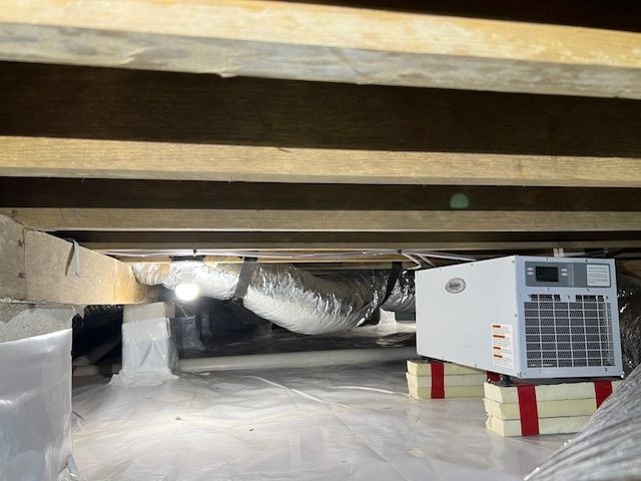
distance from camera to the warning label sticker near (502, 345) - 7 ft
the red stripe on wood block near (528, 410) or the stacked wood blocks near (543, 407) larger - The stacked wood blocks
